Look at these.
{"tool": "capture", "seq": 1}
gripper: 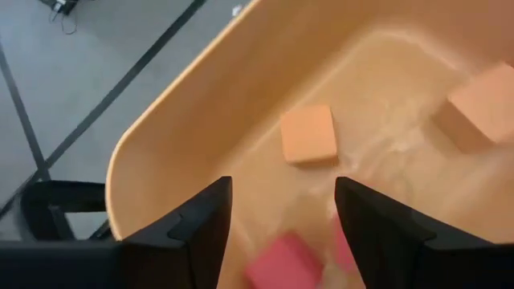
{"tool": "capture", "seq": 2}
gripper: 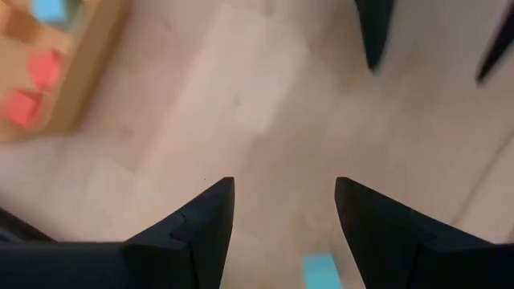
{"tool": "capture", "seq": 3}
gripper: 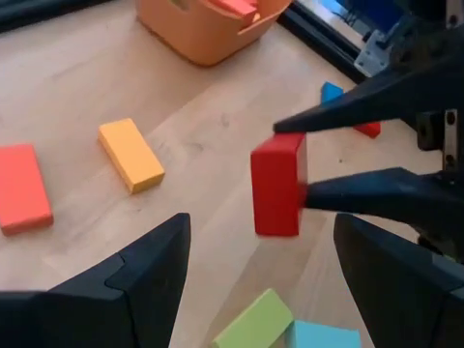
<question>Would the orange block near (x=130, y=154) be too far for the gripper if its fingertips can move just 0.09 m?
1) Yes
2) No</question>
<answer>1</answer>
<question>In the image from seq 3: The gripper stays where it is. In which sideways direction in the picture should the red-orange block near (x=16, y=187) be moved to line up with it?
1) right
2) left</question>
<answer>1</answer>
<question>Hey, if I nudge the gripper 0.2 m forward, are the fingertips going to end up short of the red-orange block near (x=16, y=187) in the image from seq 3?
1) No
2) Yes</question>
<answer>1</answer>
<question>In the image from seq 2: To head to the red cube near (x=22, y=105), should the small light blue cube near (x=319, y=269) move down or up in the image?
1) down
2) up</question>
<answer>2</answer>
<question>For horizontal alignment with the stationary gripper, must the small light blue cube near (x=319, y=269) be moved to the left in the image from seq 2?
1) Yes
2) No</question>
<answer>1</answer>
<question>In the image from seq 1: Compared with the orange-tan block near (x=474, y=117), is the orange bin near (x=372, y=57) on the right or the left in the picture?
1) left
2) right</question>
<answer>1</answer>
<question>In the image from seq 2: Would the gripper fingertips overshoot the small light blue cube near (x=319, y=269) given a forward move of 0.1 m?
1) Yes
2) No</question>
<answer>1</answer>
